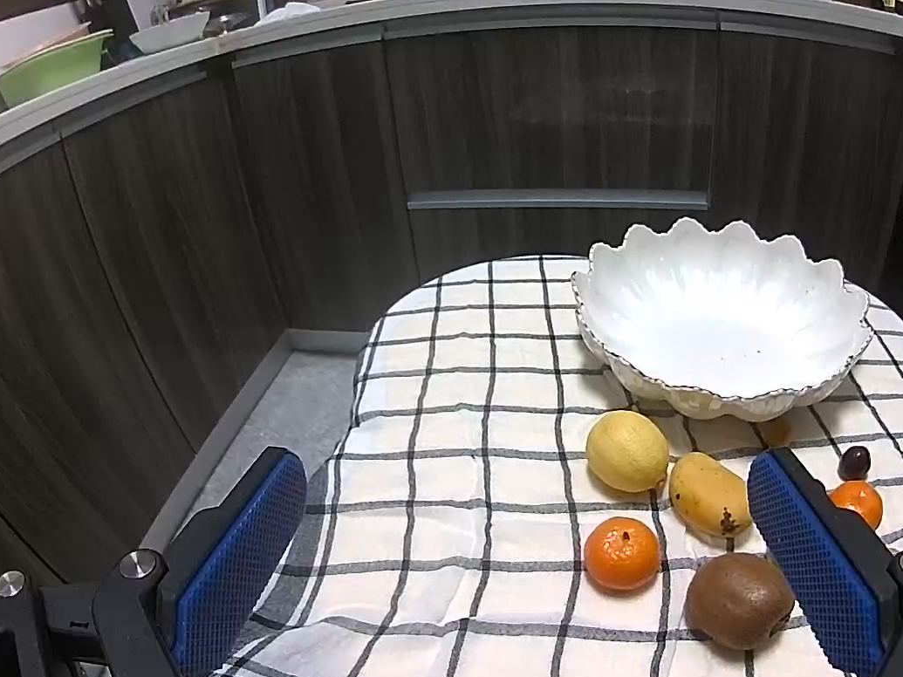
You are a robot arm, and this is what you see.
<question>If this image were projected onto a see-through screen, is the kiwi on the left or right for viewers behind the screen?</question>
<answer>left</answer>
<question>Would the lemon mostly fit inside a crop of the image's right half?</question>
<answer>yes</answer>
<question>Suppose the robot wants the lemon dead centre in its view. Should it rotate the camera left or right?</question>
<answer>right</answer>
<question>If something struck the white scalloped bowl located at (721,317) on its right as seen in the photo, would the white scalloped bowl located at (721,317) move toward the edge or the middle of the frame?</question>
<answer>the middle</answer>
